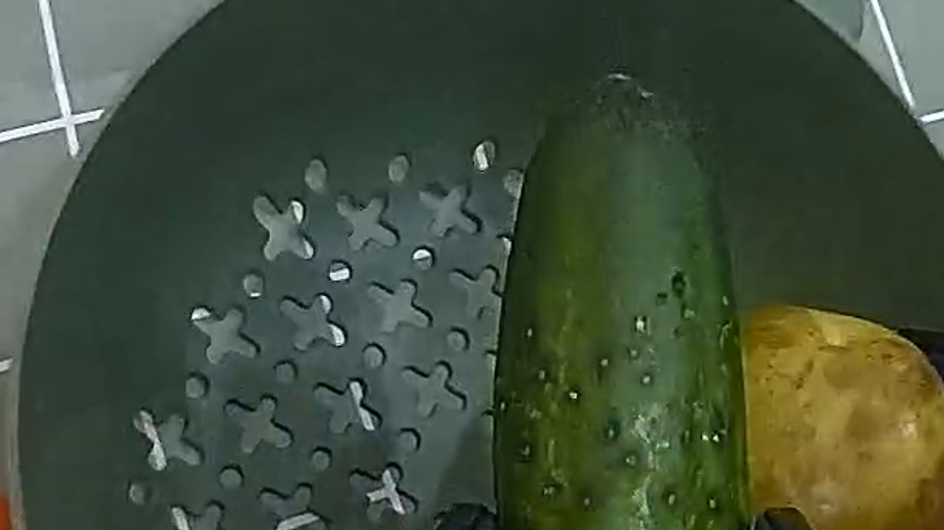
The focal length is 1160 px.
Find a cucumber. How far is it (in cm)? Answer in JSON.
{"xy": [619, 361], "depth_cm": 14.5}
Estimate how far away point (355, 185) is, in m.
0.253
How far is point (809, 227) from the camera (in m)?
0.257
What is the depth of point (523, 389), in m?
0.150
